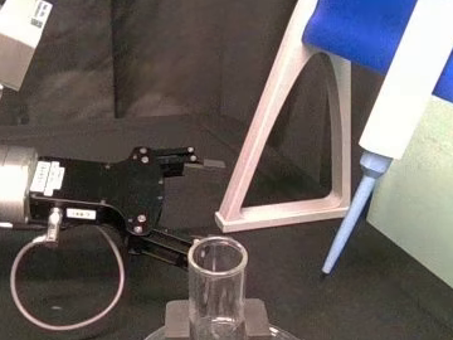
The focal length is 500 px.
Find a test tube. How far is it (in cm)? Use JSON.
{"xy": [217, 257], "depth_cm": 13.8}
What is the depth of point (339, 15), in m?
0.420
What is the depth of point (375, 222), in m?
0.989
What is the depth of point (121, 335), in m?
0.388
